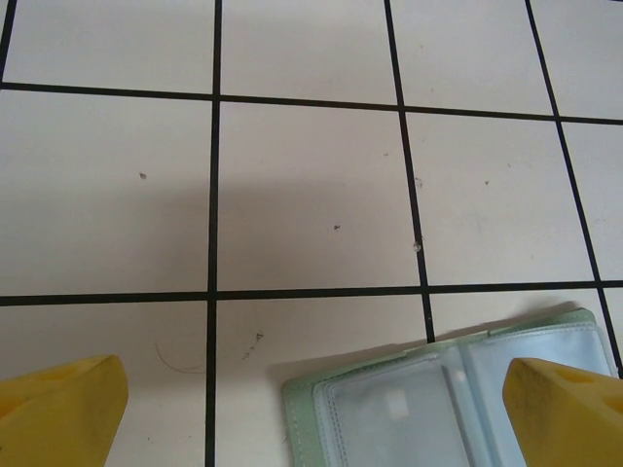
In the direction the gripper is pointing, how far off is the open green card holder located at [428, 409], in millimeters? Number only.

48

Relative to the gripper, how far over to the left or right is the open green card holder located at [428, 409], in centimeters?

right by 5.1

